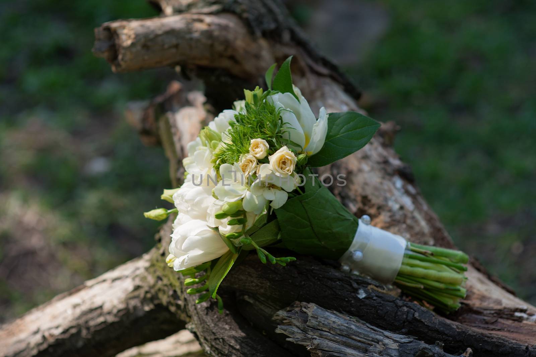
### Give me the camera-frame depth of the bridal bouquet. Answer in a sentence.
The depth is 63.1 cm.

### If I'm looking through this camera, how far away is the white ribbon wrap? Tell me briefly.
Approximately 68.7 cm.

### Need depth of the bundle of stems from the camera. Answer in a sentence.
It's roughly 69.4 cm from the lens.

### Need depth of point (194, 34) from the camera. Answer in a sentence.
That's 82.6 cm.

